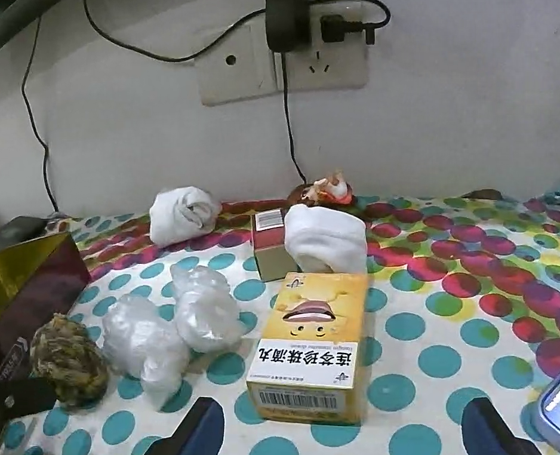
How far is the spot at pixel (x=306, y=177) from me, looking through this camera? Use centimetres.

Measured from the camera, the spot at pixel (x=306, y=177) is 39.0 centimetres away.

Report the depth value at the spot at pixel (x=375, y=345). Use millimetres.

The range from the camera to the spot at pixel (x=375, y=345) is 196 millimetres.

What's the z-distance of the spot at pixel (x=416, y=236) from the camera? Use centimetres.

Seen from the camera, the spot at pixel (x=416, y=236) lies at a depth of 28.9 centimetres.

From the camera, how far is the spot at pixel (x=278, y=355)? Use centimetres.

In this image, the depth of the spot at pixel (x=278, y=355) is roughly 16.6 centimetres.

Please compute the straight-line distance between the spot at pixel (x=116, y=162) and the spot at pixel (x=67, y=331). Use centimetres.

A straight line from the spot at pixel (x=116, y=162) to the spot at pixel (x=67, y=331) would be 30.1 centimetres long.

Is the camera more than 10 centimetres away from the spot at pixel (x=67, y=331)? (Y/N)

Y.

